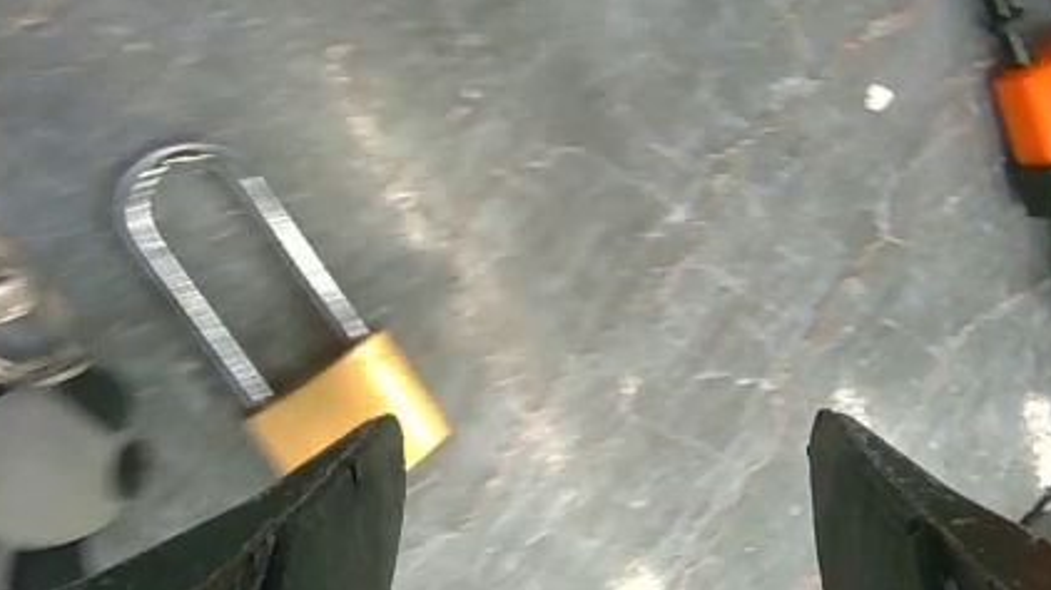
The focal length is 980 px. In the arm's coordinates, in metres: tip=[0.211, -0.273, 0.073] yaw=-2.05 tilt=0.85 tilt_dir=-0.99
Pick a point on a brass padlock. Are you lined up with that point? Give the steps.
Brass padlock: pixel (369, 384)
Where the gripper would land if lowered vertically: (462, 364)
Gap right in the picture ≈ -0.022 m
Gap up in the picture ≈ 0.001 m
Picture right, in the arm's axes = (cos(yaw), sin(yaw)) = (cos(-2.05), sin(-2.05)) = (-0.461, -0.887)
Picture up, in the arm's axes = (-sin(yaw), cos(yaw)) = (0.887, -0.461)
Move = gap right · picture right + gap up · picture up = -0.022 · (-0.461, -0.887) + 0.001 · (0.887, -0.461) = (0.011, 0.019) m
Goal = tip + move = (0.211, -0.273) + (0.011, 0.019) = (0.222, -0.254) m
Length of the move = √(0.011² + 0.019²) = 0.022 m
Lined up (within 0.02 m)? 0.022 ≥ 0.02, so no
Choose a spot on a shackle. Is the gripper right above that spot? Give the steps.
Shackle: pixel (138, 190)
Where the gripper would land if lowered vertically: (462, 364)
Gap right in the picture ≈ -0.059 m
Gap up in the picture ≈ 0.037 m
Picture right, in the arm's axes = (cos(yaw), sin(yaw)) = (cos(-2.05), sin(-2.05)) = (-0.461, -0.887)
Picture up, in the arm's axes = (-sin(yaw), cos(yaw)) = (0.887, -0.461)
Move = gap right · picture right + gap up · picture up = -0.059 · (-0.461, -0.887) + 0.037 · (0.887, -0.461) = (0.060, 0.035) m
Goal = tip + move = (0.211, -0.273) + (0.060, 0.035) = (0.271, -0.238) m
Length of the move = √(0.060² + 0.035²) = 0.069 m
Lined up (within 0.02 m)? 0.069 ≥ 0.02, so no
